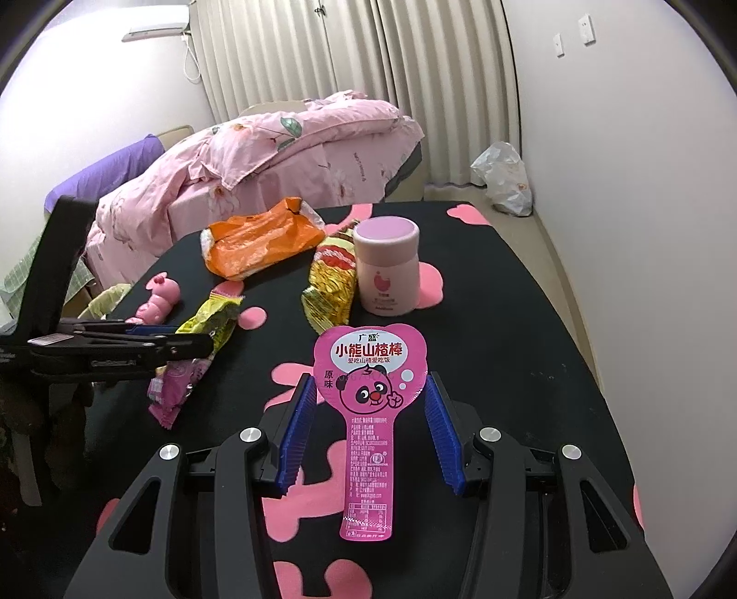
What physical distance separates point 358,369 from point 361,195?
719 mm

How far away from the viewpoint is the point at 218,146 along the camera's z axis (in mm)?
441

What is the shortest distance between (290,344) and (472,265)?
19.0 centimetres

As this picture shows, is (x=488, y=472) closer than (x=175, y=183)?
Yes

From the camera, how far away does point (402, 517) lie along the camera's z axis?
0.111m

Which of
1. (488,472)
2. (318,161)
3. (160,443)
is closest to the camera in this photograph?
(488,472)

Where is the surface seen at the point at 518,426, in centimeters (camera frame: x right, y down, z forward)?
(8.7, 6.8, 13.9)

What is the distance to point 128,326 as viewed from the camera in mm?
174

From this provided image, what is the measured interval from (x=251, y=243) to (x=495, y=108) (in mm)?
2071

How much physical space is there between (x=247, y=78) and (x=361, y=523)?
295.6 centimetres

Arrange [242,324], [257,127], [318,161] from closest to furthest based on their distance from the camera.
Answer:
[242,324], [257,127], [318,161]

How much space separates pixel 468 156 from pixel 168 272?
6.911 ft

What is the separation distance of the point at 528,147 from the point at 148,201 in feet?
6.463

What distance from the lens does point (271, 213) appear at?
0.331 metres

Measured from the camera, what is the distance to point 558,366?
16.4 centimetres

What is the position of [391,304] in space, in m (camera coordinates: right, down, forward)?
(0.017, -0.004, 0.221)

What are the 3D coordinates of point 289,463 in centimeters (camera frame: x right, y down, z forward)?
(-2.3, 4.5, 7.3)

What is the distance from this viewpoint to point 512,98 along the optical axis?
1390 mm

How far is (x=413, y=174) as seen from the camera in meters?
1.489

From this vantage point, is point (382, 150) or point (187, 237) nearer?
point (187, 237)

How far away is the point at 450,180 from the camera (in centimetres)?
197.7

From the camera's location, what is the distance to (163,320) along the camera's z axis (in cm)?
25.0

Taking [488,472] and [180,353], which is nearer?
[488,472]
